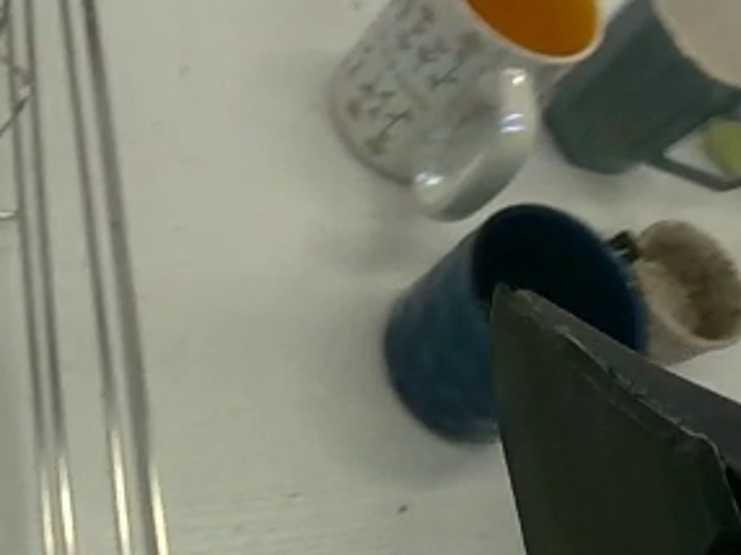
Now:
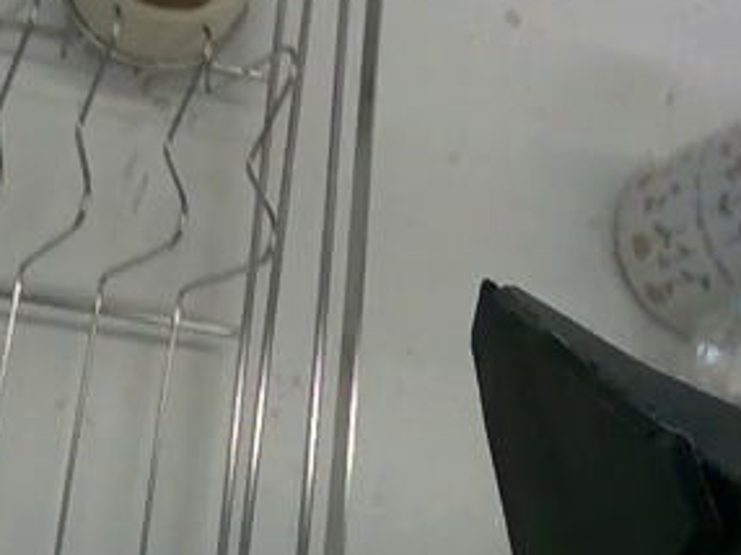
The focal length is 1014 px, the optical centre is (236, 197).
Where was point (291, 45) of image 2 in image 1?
out of view
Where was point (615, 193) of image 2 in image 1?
[326, 82]
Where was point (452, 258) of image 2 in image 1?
[198, 149]
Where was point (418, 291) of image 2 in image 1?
[174, 178]
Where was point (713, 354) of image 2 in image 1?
[432, 179]
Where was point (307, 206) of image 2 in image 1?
[60, 121]
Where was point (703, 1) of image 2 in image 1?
out of view
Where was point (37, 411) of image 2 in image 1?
out of view
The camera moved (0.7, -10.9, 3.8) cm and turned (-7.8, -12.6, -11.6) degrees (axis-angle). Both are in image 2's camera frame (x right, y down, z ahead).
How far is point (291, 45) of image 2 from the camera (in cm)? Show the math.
Same point in image 1: out of view, so can't triangulate
Estimated depth ≈ 45.4 cm
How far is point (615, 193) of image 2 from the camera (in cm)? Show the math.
Same point in image 1: (326, 82)
Lens distortion: small
With the camera's turn undone = (326, 82) rotated by (7.8, 12.6, 11.6) degrees = (601, -24)
Shift in y = -24 - 193 = -217 px
Pixels from centre = -24 - 197 = -221 px
Depth = (focal length * move down - pixels from centre * move ahead) / shift = (1014 * (-10.9) - (-221) * 3.8) / (-217) = (-11052.6 - (-839.8)) / (-217) = -10212.8 / (-217) = 47.1 cm
